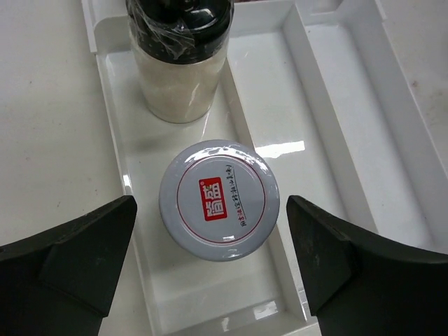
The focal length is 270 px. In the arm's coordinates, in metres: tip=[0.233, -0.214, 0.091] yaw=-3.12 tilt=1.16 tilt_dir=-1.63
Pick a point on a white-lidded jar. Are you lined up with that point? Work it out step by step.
White-lidded jar: at (218, 199)
Going straight down, the gripper lands at: (210, 202)
Gap right in the picture: about 0.003 m
Gap up in the picture: about -0.001 m
Picture right, in the arm's axes = (cos(yaw), sin(yaw)) = (cos(-3.12), sin(-3.12)) = (-1.000, -0.022)
Picture up, in the arm's axes = (-sin(yaw), cos(yaw)) = (0.022, -1.000)
Move = gap right * picture right + gap up * picture up = 0.003 * (-1.000, -0.022) + (-0.001) * (0.022, -1.000) = (-0.003, 0.001) m
Goal = tip + move = (0.233, -0.214) + (-0.003, 0.001) = (0.230, -0.213) m
Distance to move = sqrt((-0.003)^2 + 0.001^2) = 0.003 m
Lined up (within 0.02 m)? 0.003 < 0.02, so yes
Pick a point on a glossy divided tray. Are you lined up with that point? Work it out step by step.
Glossy divided tray: at (329, 105)
Going straight down, the gripper lands at: (210, 202)
Gap right in the picture: about 0.114 m
Gap up in the picture: about 0.097 m
Picture right, in the arm's axes = (cos(yaw), sin(yaw)) = (cos(-3.12), sin(-3.12)) = (-1.000, -0.022)
Picture up, in the arm's axes = (-sin(yaw), cos(yaw)) = (0.022, -1.000)
Move = gap right * picture right + gap up * picture up = 0.114 * (-1.000, -0.022) + 0.097 * (0.022, -1.000) = (-0.112, -0.100) m
Goal = tip + move = (0.233, -0.214) + (-0.112, -0.100) = (0.121, -0.314) m
Distance to move = sqrt((-0.112)^2 + (-0.100)^2) = 0.150 m
Lined up (within 0.02 m)? 0.150 >= 0.02, so no
